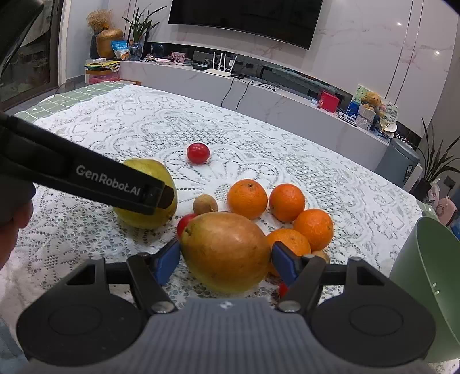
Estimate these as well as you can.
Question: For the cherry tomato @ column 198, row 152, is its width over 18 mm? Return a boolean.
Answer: True

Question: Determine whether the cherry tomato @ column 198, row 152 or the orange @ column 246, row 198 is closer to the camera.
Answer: Should be the orange.

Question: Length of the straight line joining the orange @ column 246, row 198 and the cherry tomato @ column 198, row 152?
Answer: I get 111 mm.

